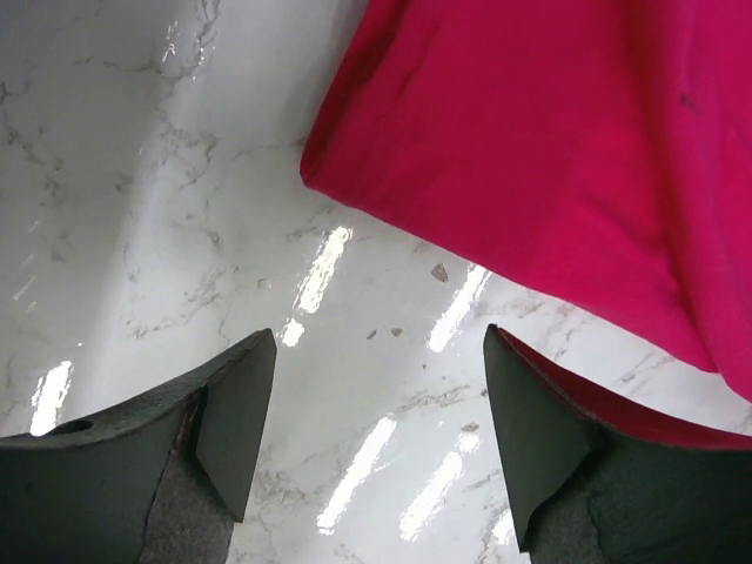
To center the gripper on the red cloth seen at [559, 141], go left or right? Looks like right.
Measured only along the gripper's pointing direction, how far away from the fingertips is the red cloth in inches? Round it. It's 3 in.
